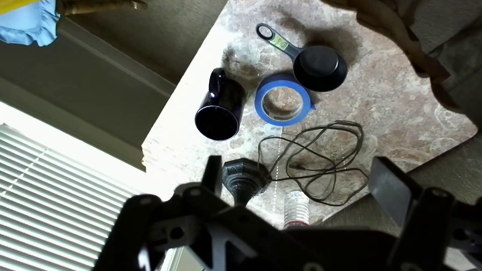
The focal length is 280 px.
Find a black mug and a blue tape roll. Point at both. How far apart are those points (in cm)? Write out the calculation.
Black mug: at (233, 93), depth ~ 51.4 cm
Blue tape roll: at (260, 103), depth ~ 53.8 cm
Gap in the image plane ~ 5.4 cm
Depth gap = 53.8 - 51.4 = 2.4 cm
Distance = sqrt(gap in the image plane**2 + depth gap**2) = sqrt(5.4**2 + 2.4**2) = 5.9 cm
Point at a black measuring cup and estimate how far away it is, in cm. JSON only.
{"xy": [320, 69], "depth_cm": 49.7}
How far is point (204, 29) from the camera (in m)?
1.060
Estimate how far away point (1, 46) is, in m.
0.880
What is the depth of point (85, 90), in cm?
96.9
